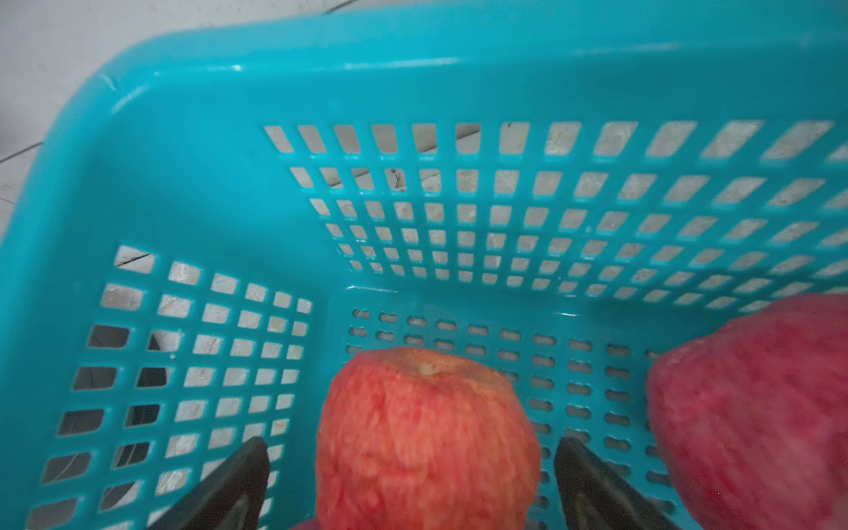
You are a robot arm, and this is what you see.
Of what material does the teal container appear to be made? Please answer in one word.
Plastic
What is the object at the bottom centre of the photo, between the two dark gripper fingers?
It is a rounded, orange-red object that resembles a piece of fruit.
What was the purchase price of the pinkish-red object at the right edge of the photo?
The purchase price of that object cannot be determined from the photo.
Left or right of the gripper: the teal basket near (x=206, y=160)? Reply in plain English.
The teal basket near (x=206, y=160)? left.
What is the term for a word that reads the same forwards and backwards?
Such a word is called a palindrome.
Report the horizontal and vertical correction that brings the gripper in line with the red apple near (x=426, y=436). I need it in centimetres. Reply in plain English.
You'd go 0.3 centimetres right and 2.1 centimetres up.
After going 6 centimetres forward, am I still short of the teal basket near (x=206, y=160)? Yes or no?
no
